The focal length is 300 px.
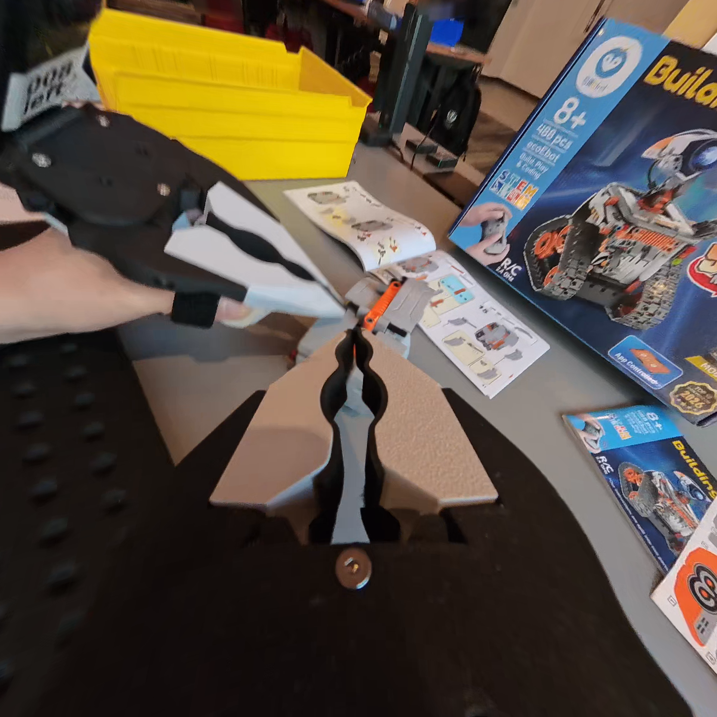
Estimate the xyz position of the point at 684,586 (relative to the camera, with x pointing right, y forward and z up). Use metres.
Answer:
(0.226, 0.208, -0.158)

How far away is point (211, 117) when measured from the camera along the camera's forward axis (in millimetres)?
326

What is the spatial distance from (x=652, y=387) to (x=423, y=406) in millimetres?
334

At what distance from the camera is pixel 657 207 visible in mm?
272

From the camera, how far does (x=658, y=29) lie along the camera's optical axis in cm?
373.2

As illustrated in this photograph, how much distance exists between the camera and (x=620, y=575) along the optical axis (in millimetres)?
206

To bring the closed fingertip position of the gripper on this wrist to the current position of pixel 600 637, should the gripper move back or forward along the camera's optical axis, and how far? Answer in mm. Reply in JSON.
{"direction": "back", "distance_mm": 108}

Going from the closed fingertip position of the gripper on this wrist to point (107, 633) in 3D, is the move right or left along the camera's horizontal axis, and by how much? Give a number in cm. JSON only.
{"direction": "left", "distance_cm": 3.7}

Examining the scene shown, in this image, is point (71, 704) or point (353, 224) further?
point (353, 224)

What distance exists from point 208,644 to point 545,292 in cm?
38.6

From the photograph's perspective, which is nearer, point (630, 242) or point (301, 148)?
point (630, 242)

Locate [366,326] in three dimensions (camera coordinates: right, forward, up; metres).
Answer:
(0.005, 0.191, 0.020)

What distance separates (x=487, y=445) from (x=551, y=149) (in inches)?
14.73

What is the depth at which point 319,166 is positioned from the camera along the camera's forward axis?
1.430 ft

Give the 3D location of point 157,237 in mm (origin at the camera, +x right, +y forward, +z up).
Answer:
(-95, 142, 57)

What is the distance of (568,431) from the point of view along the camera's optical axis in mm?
272

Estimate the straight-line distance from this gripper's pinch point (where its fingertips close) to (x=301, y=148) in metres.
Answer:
0.371

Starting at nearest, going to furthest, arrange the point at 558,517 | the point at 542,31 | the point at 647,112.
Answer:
the point at 558,517 < the point at 647,112 < the point at 542,31

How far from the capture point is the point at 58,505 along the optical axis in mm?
146

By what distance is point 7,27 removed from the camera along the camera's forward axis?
87 mm

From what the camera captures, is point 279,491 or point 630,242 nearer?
point 279,491

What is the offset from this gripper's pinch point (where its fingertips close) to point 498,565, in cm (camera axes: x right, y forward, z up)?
(2.5, -10.3, -4.8)

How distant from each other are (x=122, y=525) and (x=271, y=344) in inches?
5.89

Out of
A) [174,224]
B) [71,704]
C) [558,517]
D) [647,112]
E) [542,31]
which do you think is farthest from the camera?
[542,31]

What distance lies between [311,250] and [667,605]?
1.357 feet

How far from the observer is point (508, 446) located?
0.077m

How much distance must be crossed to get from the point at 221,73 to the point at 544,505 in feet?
2.116
